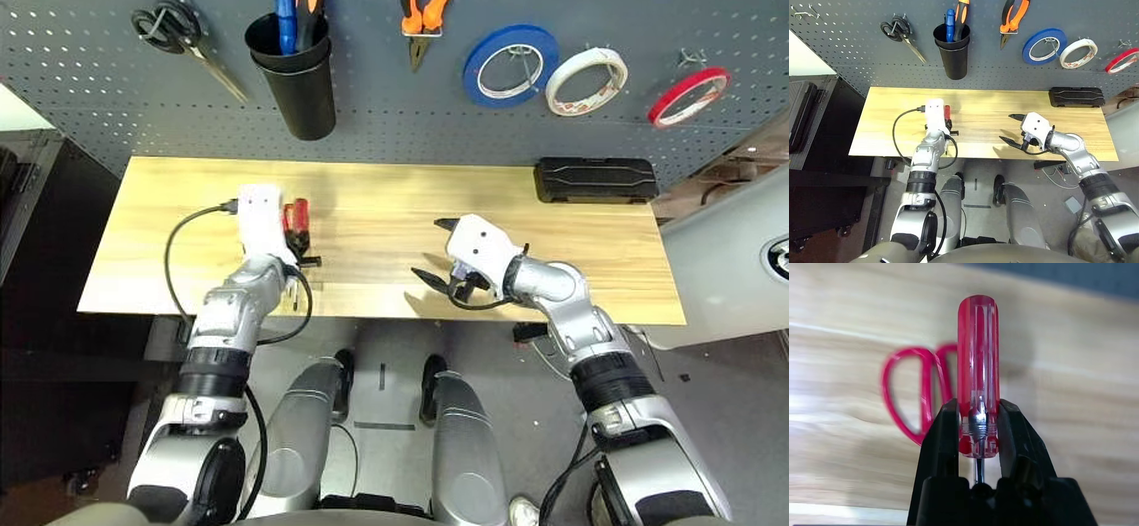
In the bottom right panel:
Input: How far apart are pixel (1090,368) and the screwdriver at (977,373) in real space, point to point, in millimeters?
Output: 151
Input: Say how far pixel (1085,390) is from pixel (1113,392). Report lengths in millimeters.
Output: 31
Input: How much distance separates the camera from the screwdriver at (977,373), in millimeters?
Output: 119
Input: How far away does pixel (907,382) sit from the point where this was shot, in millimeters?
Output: 183
